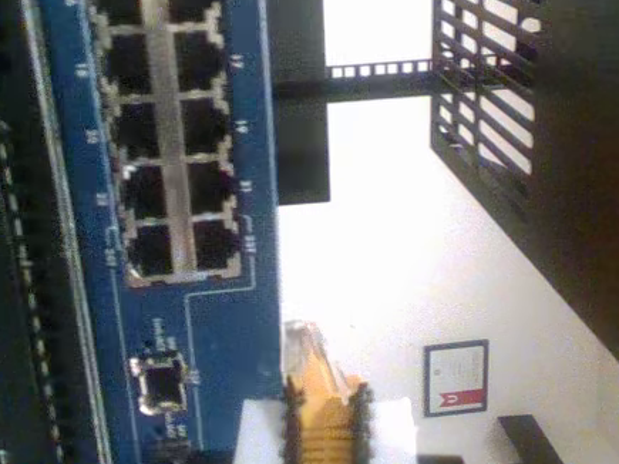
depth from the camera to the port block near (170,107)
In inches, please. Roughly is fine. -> 7 inches.
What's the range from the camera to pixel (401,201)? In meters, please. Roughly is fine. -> 4.20 meters.
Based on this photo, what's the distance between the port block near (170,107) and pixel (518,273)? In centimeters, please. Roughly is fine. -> 458 centimeters.
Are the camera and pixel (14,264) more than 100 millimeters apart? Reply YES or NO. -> YES.
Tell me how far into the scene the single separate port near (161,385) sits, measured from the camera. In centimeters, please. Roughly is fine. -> 21 centimeters.
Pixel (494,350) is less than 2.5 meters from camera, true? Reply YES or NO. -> NO.
